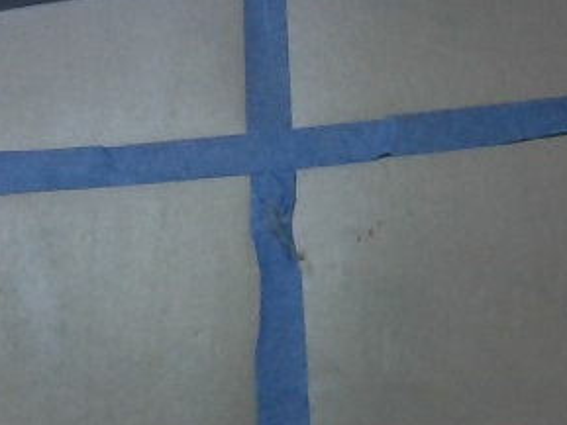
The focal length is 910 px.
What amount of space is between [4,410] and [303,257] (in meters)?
0.065

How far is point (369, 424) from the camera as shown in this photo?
168 millimetres

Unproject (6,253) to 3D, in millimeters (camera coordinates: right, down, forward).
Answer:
(-58, 9, 195)

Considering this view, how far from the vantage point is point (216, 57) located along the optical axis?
8.17 inches

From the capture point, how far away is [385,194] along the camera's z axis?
0.615ft

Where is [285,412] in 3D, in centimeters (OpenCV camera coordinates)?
(0.0, 3.8, 17.2)

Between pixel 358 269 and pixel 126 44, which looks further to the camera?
pixel 126 44

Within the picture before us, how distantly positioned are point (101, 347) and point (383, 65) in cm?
8.5

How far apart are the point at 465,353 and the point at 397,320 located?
0.015 m

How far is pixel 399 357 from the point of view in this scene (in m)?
0.173

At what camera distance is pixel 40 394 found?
7.11 inches

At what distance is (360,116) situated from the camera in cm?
19.6

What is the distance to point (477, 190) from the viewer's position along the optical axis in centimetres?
18.4

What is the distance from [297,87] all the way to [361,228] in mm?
37

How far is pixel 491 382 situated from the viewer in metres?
0.168

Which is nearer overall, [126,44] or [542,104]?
[542,104]

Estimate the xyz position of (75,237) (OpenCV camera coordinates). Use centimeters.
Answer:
(-4.3, 0.5, 19.4)

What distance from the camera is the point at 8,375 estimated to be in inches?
7.22

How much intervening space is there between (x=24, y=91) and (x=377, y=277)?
0.093m
